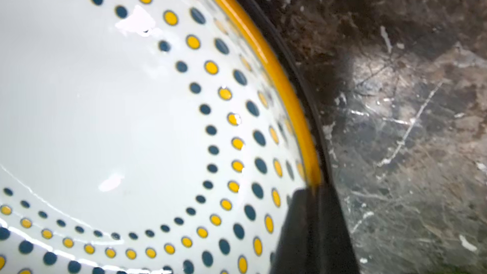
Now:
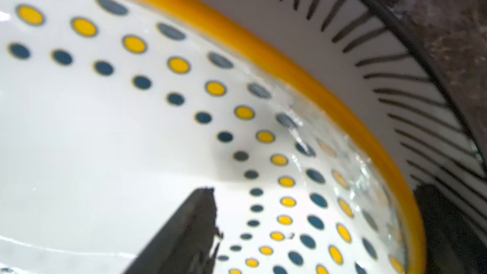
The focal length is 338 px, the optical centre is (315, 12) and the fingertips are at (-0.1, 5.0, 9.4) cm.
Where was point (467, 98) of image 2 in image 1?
[395, 15]
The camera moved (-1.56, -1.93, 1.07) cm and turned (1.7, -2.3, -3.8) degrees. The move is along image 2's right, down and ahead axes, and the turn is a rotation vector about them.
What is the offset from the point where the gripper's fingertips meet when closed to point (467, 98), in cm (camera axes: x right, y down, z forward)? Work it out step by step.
Same point in image 1: (395, 15)
Lens distortion: small, but non-square pixels can throw off triangulation
Depth ~ 10.9 cm
Right of the camera ~ 4.9 cm
Down from the camera ~ 2.6 cm
From the fingertips = (right, down, depth) - fingertips = (4.9, 2.6, 10.9) - (-0.1, 5.0, 9.4) = (5.0, -2.4, 1.5) cm
Would closing now pinch that exact spot? no
